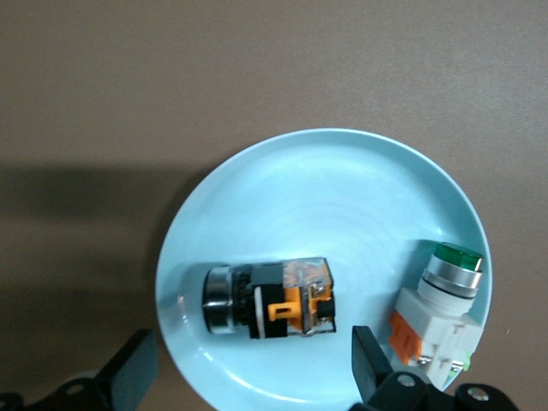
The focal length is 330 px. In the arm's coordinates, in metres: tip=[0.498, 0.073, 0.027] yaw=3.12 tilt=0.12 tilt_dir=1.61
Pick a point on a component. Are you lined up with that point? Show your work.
Component: pixel (282, 299)
Where the gripper would land: (256, 332)
Error right in the image: about 0.014 m
Error up in the image: about 0.017 m
Image right, in the arm's axes = (cos(yaw), sin(yaw)) = (cos(3.12), sin(3.12)) = (-1.000, 0.022)
Image up, in the arm's axes = (-sin(yaw), cos(yaw)) = (-0.022, -1.000)
Move = error right * image right + error up * image up = 0.014 * (-1.000, 0.022) + 0.017 * (-0.022, -1.000) = (-0.014, -0.017) m
Goal = tip + move = (0.498, 0.073) + (-0.014, -0.017) = (0.484, 0.056) m
Length of the move = sqrt((-0.014)^2 + (-0.017)^2) = 0.022 m
Lined up (within 0.02 m)? 0.022 >= 0.02, so no
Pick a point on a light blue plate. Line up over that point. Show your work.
Light blue plate: pixel (351, 197)
Where the gripper would land: (256, 332)
Error right in the image: about 0.054 m
Error up in the image: about 0.062 m
Image right, in the arm's axes = (cos(yaw), sin(yaw)) = (cos(3.12), sin(3.12)) = (-1.000, 0.022)
Image up, in the arm's axes = (-sin(yaw), cos(yaw)) = (-0.022, -1.000)
Move = error right * image right + error up * image up = 0.054 * (-1.000, 0.022) + 0.062 * (-0.022, -1.000) = (-0.055, -0.061) m
Goal = tip + move = (0.498, 0.073) + (-0.055, -0.061) = (0.443, 0.012) m
Length of the move = sqrt((-0.055)^2 + (-0.061)^2) = 0.082 m
Lined up before the move (within 0.02 m)? 0.082 >= 0.02, so no
